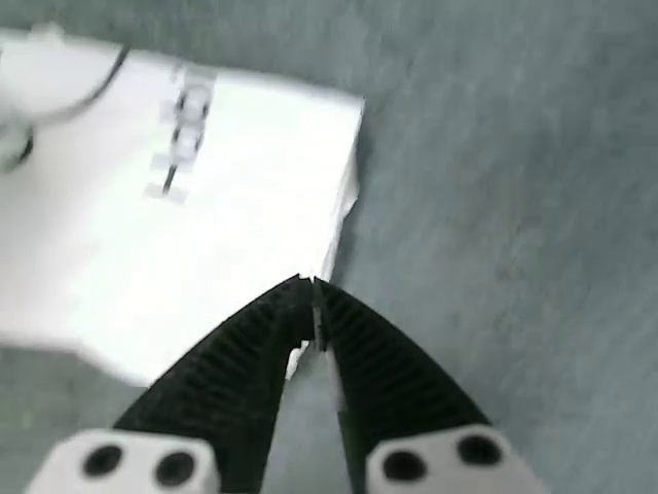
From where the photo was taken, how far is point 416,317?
0.814 ft

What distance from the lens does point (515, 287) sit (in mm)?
252

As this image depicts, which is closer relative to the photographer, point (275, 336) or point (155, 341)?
point (275, 336)

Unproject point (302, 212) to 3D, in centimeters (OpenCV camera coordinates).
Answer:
(-1.0, -1.3, 23.0)

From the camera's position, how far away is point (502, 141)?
0.240 meters

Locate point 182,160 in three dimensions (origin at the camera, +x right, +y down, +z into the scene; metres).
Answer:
(-0.067, -0.038, 0.223)

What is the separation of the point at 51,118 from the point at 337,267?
5.95 inches

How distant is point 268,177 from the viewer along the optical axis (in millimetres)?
227

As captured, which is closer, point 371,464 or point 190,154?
point 371,464

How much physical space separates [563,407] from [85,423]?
0.860 feet

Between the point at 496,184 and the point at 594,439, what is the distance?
16.6 centimetres

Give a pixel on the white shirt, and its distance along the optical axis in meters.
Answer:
(175, 207), 0.225 meters

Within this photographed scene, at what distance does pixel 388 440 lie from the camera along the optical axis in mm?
80

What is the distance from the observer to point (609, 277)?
10.15 inches

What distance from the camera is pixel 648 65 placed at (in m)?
0.238

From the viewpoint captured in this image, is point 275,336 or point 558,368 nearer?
point 275,336

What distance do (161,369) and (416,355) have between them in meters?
0.177

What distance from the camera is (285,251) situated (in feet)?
0.766
